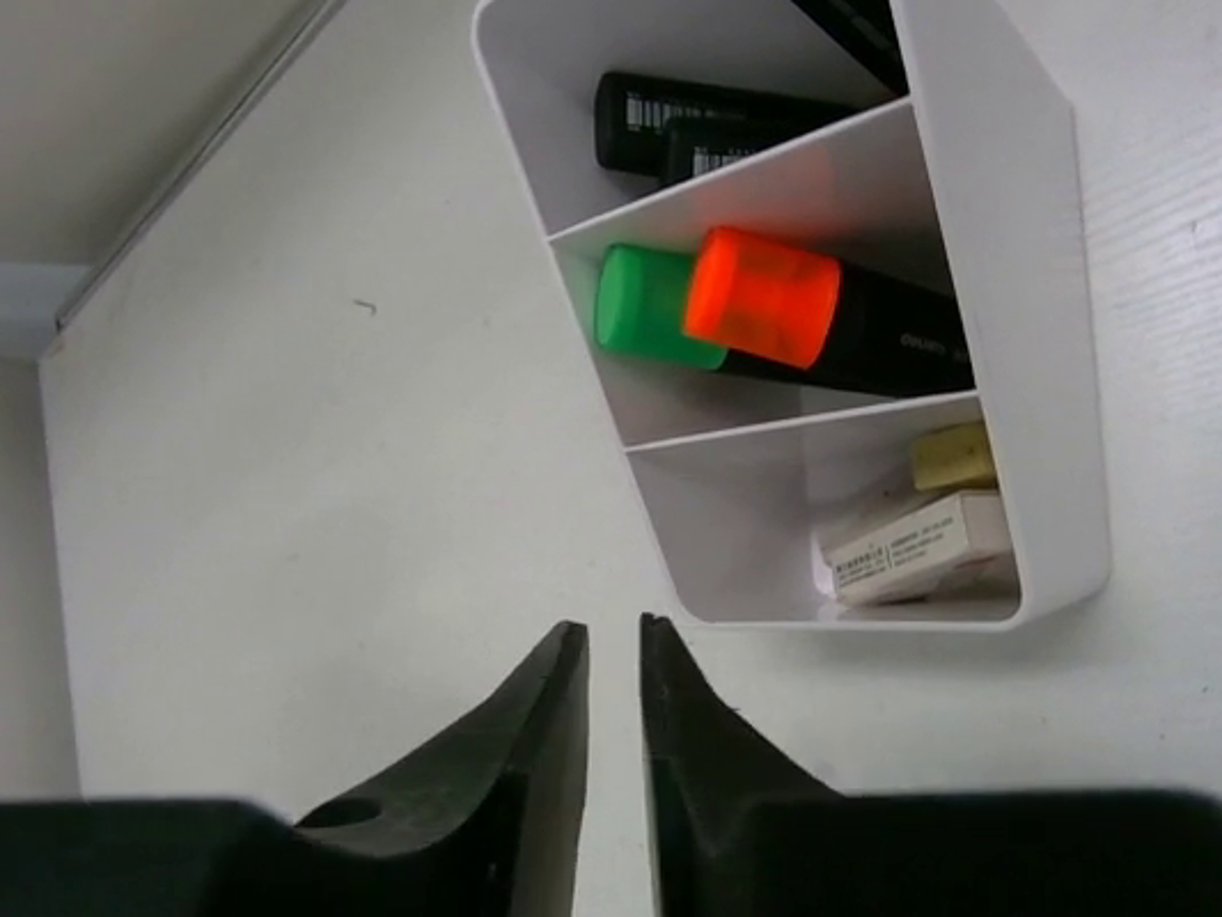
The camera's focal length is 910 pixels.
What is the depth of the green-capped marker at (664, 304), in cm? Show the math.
True size ≈ 2.6 cm
Endpoints: (655, 360), (673, 253)
Size in the image = sqrt((673 - 655)^2 + (360 - 253)^2) = 109 px
Distance from the camera = focal length * true size / size in the image = 910 * 2.6 / 109 = 21.7 cm
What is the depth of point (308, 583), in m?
0.507
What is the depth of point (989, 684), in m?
0.263
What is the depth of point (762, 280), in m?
0.211
